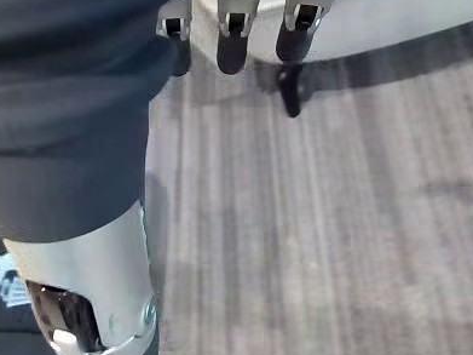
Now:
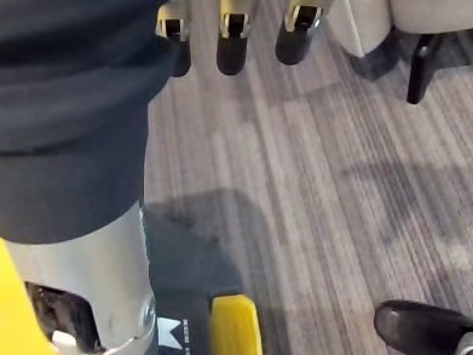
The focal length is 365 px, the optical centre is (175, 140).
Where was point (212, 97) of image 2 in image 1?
hidden
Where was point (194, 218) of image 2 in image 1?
hidden
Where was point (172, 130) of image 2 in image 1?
hidden
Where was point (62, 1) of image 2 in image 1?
on the gripper
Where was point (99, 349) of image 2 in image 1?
on the gripper
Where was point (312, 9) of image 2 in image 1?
on the gripper
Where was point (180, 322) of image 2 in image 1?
hidden
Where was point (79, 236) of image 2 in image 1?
on the gripper
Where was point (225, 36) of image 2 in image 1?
on the gripper
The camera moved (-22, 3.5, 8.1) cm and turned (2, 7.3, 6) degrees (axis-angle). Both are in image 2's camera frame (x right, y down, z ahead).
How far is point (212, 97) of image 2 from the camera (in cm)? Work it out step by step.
In image 1: hidden, so can't triangulate
Estimated depth ≈ 79.9 cm
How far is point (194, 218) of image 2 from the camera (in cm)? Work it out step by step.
In image 1: hidden, so can't triangulate
Estimated depth ≈ 72.7 cm
